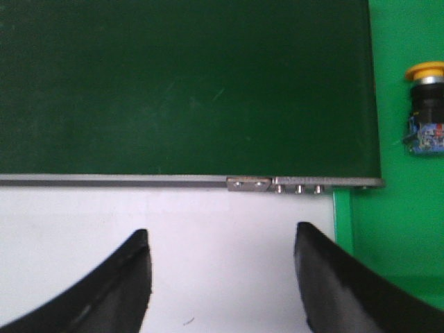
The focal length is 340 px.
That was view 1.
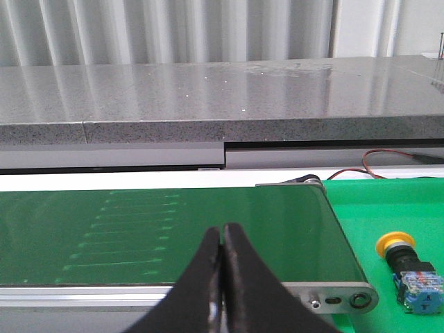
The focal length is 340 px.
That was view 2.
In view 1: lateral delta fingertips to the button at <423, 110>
right by 166 millimetres
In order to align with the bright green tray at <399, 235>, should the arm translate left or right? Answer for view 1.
right
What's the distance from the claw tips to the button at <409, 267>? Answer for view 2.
236 millimetres
